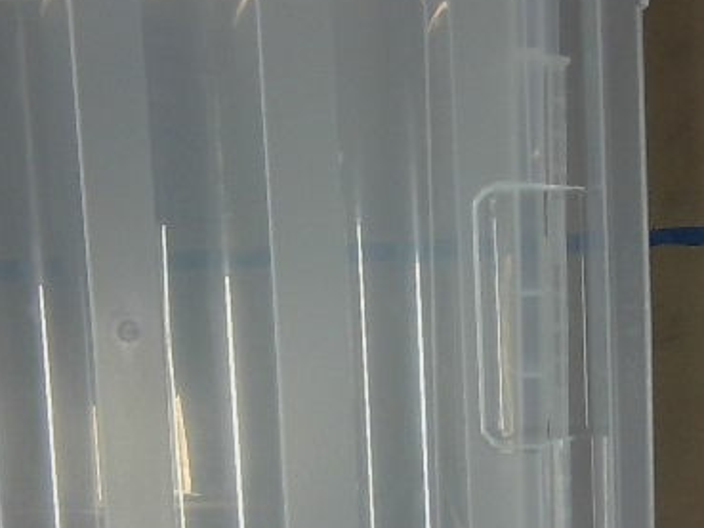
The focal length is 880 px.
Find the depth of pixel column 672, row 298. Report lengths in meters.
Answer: Approximately 0.449 m.
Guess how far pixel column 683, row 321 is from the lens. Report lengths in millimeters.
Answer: Approximately 449 mm.
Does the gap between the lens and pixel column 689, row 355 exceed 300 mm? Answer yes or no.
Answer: Yes.
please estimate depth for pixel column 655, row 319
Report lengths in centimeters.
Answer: Approximately 45.1 cm.
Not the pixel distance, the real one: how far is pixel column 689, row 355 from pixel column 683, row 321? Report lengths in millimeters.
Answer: Approximately 19 mm.
